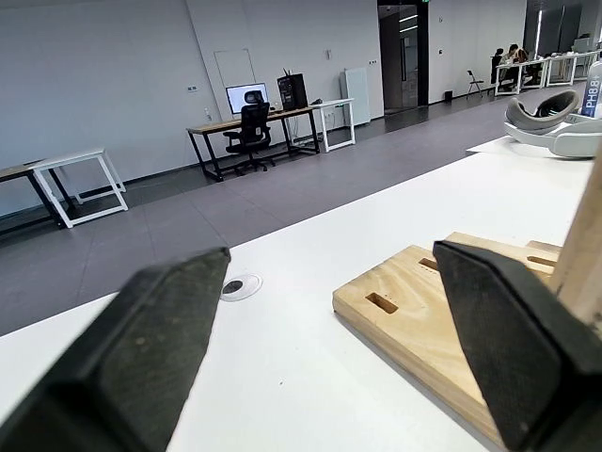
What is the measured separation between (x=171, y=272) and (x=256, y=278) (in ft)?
1.129

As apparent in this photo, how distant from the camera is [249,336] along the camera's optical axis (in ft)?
1.006

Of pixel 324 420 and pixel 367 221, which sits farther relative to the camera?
pixel 367 221

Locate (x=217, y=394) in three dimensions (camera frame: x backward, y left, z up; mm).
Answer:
(-254, 85, -136)

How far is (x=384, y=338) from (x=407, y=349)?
25mm

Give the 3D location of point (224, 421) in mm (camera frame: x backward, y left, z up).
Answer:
(-232, 72, -146)

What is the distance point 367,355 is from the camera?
10.26 inches

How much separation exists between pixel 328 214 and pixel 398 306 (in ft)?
1.046

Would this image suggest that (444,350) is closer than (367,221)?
Yes

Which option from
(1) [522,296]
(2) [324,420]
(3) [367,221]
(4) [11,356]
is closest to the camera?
(1) [522,296]

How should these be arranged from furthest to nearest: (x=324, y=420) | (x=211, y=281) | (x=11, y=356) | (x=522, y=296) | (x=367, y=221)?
(x=367, y=221) → (x=11, y=356) → (x=324, y=420) → (x=211, y=281) → (x=522, y=296)

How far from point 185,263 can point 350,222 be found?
461 millimetres

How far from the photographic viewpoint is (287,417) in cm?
22.7

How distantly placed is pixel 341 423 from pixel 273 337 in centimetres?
11.1

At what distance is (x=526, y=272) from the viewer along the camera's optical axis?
0.212 feet

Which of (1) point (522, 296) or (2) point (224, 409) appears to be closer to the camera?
(1) point (522, 296)

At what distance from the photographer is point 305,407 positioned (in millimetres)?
232

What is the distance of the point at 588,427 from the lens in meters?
0.045

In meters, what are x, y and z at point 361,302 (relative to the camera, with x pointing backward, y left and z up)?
(-0.282, -0.049, -0.061)

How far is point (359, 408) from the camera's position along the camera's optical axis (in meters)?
0.223

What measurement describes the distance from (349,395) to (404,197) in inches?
17.36

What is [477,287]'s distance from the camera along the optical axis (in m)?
0.071

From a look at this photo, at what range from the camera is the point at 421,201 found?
558mm
